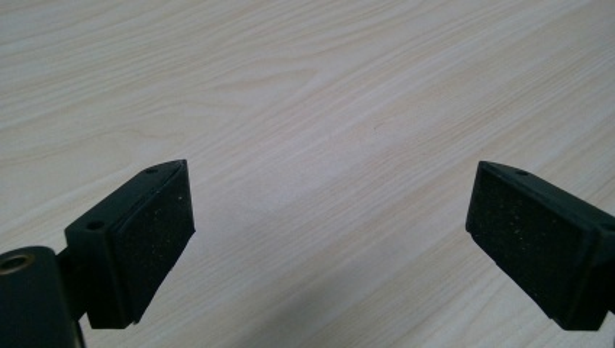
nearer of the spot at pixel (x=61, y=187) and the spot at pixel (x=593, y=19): spot at pixel (x=61, y=187)
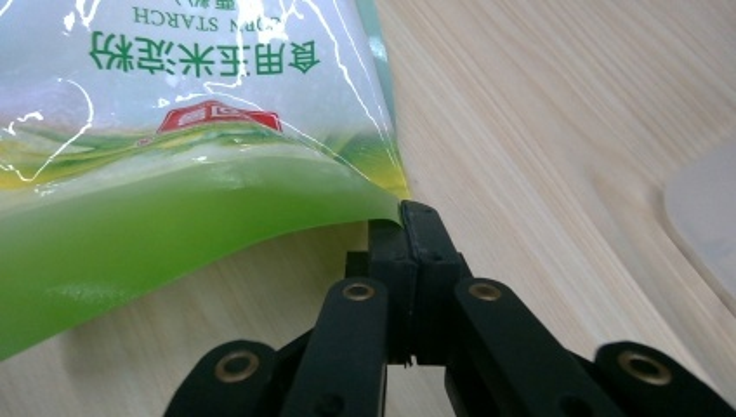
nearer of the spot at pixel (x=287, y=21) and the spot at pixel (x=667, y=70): spot at pixel (x=287, y=21)
